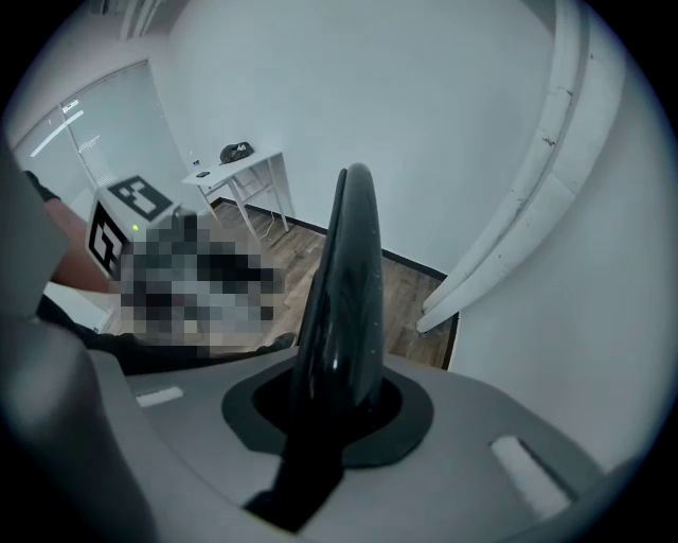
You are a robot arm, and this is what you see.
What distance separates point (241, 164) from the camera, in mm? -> I'd say 1010 mm.
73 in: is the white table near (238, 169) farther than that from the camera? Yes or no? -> no
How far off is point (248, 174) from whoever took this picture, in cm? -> Somewhere near 122.6 cm.
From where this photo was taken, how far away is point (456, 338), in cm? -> Its depth is about 83.6 cm.
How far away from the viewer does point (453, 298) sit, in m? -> Roughly 0.643 m.
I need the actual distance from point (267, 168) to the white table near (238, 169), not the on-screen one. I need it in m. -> They're about 0.336 m apart.
